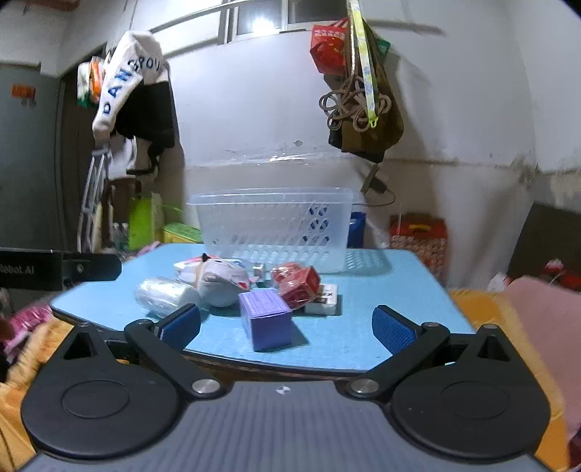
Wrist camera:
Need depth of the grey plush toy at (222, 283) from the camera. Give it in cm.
29.0 cm.
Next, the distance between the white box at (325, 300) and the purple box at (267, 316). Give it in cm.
9.5 cm.
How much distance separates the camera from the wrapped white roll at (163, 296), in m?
0.271 m.
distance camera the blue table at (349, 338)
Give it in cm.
25.3 cm.
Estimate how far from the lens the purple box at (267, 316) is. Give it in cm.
23.0 cm.
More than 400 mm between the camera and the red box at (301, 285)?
No.
